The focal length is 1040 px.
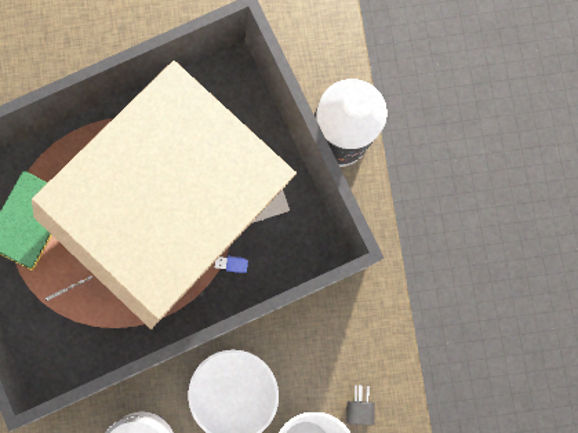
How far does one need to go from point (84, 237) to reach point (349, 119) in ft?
0.92

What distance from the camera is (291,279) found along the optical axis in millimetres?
1145

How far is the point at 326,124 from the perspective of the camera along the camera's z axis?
1045 millimetres

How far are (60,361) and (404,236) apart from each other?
3.554 ft

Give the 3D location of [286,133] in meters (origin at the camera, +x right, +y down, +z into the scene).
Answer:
(-0.003, -0.093, 1.166)

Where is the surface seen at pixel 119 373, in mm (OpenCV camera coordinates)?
(-163, 151, 1003)

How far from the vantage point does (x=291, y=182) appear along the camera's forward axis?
1.16 metres

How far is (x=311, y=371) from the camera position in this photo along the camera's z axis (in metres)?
1.14

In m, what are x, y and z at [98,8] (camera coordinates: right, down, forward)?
(-0.217, -0.238, 1.172)

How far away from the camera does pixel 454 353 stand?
2.06m

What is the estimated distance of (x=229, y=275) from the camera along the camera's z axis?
44.90 inches

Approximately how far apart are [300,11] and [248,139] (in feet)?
0.83

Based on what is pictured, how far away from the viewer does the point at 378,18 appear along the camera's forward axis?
7.012 ft

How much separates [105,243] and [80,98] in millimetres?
217

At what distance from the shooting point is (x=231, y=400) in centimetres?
112.2

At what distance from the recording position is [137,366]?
1.00 metres

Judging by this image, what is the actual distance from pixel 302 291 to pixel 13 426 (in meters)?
0.31
